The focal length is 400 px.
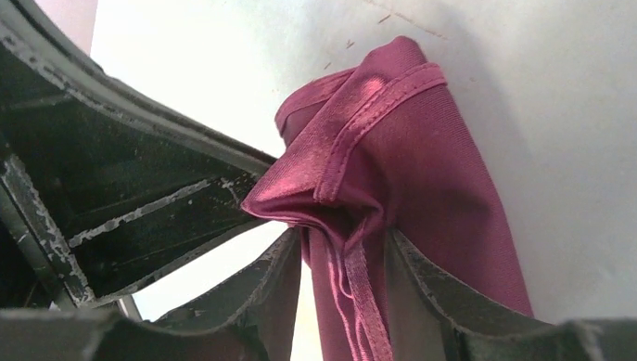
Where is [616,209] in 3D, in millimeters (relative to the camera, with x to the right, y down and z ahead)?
(80, 8, 101)

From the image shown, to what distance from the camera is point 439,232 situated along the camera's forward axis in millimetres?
129

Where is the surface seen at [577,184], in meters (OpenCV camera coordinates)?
(0.074, 0.001, 0.108)

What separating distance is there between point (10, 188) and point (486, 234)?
0.133 meters

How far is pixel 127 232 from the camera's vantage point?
5.19 inches

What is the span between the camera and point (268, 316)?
0.083 metres

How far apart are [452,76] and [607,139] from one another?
53 millimetres

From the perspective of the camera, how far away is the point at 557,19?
0.112 m

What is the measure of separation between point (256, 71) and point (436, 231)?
14.2cm

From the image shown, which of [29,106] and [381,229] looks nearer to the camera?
[29,106]

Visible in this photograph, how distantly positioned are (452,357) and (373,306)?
3.50 inches

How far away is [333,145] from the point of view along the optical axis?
0.429 feet

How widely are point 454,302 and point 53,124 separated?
0.375ft

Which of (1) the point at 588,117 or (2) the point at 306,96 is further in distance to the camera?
(2) the point at 306,96

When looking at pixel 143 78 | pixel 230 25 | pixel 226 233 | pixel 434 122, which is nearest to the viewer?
pixel 434 122

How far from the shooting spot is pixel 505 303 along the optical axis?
0.118 meters

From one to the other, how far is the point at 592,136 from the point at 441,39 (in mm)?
61

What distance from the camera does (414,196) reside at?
132mm

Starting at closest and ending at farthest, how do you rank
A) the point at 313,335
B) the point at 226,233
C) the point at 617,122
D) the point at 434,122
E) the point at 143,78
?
the point at 617,122, the point at 434,122, the point at 226,233, the point at 313,335, the point at 143,78

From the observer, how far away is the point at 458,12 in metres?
0.135

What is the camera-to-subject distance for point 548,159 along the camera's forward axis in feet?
0.374

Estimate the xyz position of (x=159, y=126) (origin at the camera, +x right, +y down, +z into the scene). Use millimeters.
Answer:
(-48, -16, 127)

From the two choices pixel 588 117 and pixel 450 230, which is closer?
pixel 588 117
